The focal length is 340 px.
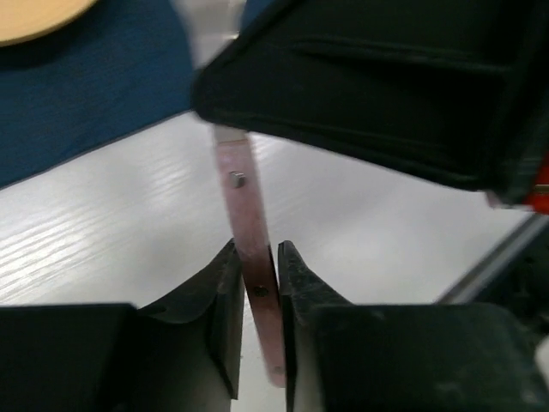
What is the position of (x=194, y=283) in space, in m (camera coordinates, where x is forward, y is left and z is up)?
(0.097, 0.024, -0.021)

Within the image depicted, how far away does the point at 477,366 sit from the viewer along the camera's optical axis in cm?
3.1

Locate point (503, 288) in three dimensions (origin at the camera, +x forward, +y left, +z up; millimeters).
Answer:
(329, -224, -77)

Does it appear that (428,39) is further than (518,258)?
No

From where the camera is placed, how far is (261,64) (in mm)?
92

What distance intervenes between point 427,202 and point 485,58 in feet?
0.894

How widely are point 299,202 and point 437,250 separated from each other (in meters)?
0.150

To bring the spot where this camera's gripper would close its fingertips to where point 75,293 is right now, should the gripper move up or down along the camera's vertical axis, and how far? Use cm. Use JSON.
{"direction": "down", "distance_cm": 3.3}

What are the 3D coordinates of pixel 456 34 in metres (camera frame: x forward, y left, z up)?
(0.071, -0.038, 0.038)

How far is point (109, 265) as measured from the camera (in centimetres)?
20.8

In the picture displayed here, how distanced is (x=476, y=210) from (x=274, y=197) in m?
0.226

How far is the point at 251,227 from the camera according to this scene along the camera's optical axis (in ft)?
0.381

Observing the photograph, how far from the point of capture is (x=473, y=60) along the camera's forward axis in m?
0.069

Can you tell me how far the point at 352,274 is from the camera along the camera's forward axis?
27.6cm

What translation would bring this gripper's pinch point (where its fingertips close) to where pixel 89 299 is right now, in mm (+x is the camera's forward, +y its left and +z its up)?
(51, 107, -37)

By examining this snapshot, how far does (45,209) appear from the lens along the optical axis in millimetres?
199

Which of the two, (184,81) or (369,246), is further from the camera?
(369,246)

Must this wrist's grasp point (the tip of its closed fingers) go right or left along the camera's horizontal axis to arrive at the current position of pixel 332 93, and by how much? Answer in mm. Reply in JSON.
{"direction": "right", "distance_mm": 20}

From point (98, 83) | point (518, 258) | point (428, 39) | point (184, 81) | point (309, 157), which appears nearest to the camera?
point (428, 39)

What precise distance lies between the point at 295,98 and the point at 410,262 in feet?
0.827

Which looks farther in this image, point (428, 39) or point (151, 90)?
point (151, 90)

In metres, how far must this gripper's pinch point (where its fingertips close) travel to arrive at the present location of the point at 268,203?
0.108

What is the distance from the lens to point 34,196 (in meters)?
0.197

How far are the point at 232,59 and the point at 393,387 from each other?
0.090 metres

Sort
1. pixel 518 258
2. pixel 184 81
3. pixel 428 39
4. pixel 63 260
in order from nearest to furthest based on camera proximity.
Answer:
pixel 428 39 → pixel 63 260 → pixel 184 81 → pixel 518 258

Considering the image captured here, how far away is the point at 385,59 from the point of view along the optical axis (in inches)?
3.10

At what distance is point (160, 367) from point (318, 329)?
0.088 ft
